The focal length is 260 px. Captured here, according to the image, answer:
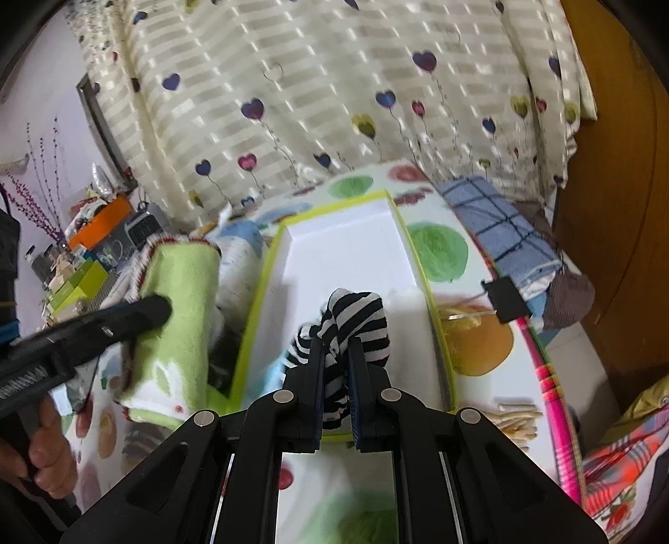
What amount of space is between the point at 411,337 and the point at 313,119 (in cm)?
57.9

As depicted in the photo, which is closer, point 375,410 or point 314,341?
point 375,410

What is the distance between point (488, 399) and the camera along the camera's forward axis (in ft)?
0.444

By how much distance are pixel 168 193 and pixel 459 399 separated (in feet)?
2.571

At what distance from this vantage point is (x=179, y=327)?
0.117m

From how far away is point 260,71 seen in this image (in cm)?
43.3

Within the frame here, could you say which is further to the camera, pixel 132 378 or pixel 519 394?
pixel 519 394

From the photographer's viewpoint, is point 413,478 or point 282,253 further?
point 282,253

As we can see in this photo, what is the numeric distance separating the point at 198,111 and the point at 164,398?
2.217ft

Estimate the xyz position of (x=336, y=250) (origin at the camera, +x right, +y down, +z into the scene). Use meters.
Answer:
(0.005, -0.036, 0.308)

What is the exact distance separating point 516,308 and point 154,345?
0.254 m

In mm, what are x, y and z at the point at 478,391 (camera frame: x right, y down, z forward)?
(99, 75, 142)

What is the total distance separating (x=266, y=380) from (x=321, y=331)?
0.088m

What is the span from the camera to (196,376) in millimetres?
109

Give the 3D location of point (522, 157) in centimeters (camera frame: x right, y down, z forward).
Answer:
(58.0, -37.4, 55.9)

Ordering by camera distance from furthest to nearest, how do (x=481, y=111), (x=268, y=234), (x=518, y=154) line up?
(x=518, y=154) > (x=481, y=111) > (x=268, y=234)

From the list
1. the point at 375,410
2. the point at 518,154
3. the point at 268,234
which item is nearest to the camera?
the point at 375,410

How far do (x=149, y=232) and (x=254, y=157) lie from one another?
327 mm

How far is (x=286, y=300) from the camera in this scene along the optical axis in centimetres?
27.0

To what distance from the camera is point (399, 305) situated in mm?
183

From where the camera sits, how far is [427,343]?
152 mm

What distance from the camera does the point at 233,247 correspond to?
265 mm

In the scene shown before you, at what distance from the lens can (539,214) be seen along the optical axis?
0.507 metres
